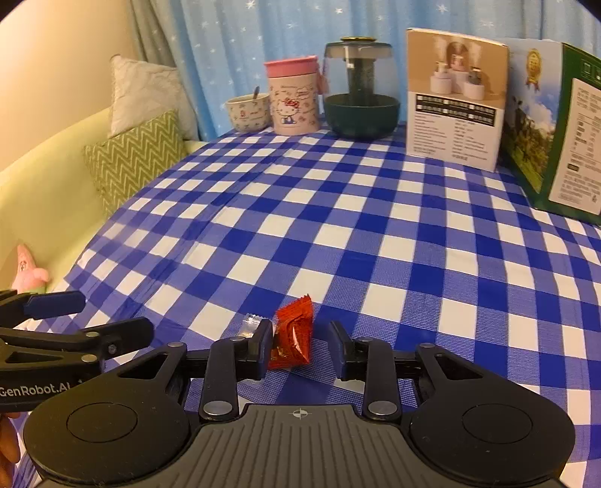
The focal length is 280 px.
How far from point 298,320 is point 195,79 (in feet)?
3.924

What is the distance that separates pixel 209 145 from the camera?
477 millimetres

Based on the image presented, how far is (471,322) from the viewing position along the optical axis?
0.535ft

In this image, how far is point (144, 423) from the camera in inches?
1.83

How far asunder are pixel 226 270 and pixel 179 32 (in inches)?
46.13

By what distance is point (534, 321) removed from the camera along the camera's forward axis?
0.150 m

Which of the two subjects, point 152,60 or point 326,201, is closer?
point 326,201

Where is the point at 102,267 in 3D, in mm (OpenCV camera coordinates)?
(-216, 9, 258)

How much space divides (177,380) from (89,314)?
216 millimetres

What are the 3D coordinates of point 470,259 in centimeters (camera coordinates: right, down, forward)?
(14.1, 0.0, 20.2)

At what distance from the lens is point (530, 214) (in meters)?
0.229

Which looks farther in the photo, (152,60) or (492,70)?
(152,60)

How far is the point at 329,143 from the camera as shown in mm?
401

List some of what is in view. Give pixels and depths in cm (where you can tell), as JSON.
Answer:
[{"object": "crinkled red foil snack packet", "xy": [291, 338], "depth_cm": 14.7}, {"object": "small clear-wrapped candy", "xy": [250, 325]}, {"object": "blue-and-white checked counter", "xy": [376, 233], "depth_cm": 23.8}]

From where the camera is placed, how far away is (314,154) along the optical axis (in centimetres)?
37.6

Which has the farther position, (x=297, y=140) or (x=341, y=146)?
(x=297, y=140)

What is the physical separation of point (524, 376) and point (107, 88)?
5.186 ft

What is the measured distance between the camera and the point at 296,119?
1.425 ft
